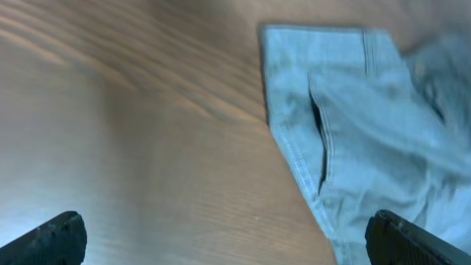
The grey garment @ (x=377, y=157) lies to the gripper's right.
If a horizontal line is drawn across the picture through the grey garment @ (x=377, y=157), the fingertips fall below it.
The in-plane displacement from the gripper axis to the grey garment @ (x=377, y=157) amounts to 0.173 m to the right and 0.140 m down.
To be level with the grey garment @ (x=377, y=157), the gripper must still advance 0.247 m.
